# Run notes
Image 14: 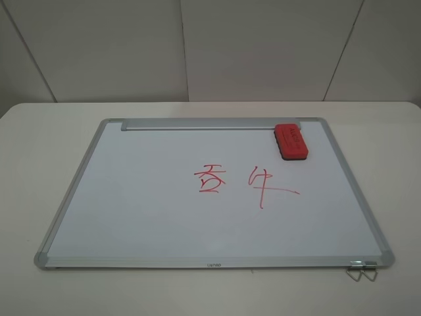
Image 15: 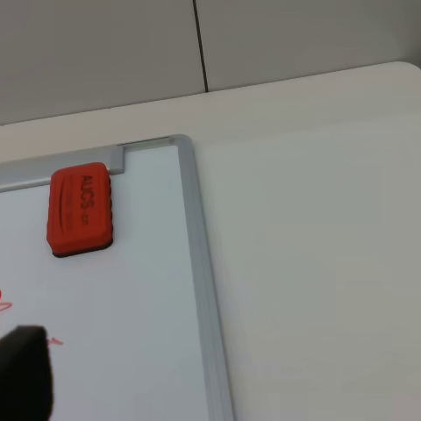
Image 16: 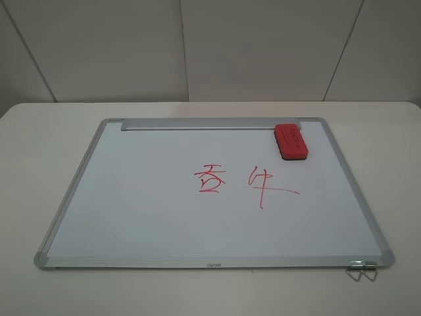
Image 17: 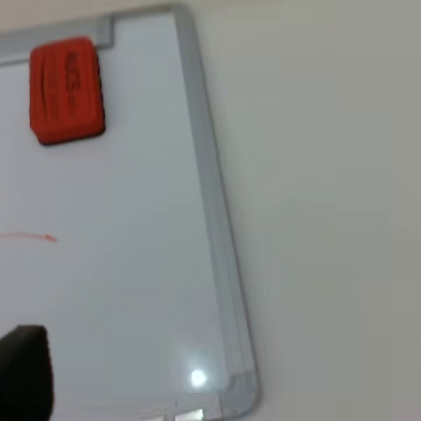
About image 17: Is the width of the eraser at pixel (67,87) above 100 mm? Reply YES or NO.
NO
